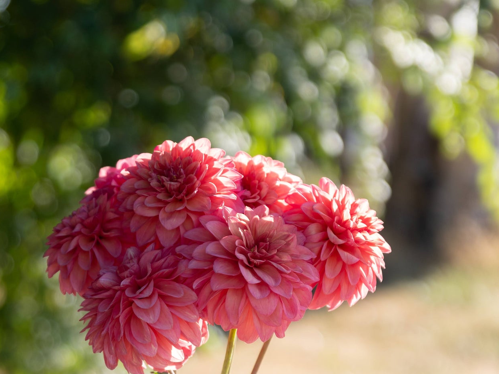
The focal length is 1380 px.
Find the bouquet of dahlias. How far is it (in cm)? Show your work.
Pixel: (209, 254)
Edge pixels: (50, 272), (380, 236)
Apparent size = sqrt((380 - 50)^2 + (272 - 236)^2) = 332 px
Actual size: about 23.1 cm
Distance = focal length * actual size / apparent size = 1380 * 23.1 / 332 = 96.0 cm
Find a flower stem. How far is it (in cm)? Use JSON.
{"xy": [227, 365], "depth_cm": 101.7}
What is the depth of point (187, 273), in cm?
94.2
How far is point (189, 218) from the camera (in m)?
0.96
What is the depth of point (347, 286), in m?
0.96
